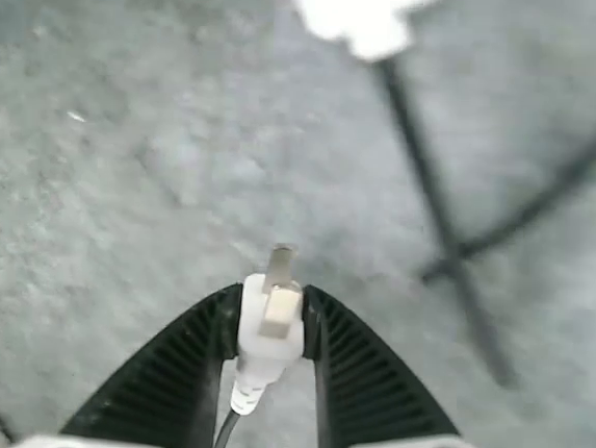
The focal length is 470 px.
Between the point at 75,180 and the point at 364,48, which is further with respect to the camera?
the point at 75,180

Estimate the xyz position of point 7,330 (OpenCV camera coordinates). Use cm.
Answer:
(-9.4, 3.5, 15.2)

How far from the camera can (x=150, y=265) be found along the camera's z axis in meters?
0.144

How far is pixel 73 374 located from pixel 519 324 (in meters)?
0.152

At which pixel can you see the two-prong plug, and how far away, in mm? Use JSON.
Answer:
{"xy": [270, 331], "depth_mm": 113}

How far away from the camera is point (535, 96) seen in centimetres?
12.4

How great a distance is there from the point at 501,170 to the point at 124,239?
0.111 metres

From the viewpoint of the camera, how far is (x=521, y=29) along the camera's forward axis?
0.382ft

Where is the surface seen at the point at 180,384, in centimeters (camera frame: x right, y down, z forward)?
(-2.3, 3.1, 9.1)

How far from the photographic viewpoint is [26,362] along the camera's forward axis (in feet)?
0.518

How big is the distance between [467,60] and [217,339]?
0.092 m

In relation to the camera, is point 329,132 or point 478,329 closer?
point 329,132

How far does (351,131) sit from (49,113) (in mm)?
79

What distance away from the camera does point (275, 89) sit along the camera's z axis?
4.79 inches

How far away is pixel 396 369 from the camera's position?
96 millimetres

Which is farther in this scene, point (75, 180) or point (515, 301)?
point (515, 301)

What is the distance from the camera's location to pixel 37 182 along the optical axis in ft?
0.431

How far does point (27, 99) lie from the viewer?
12.1 cm
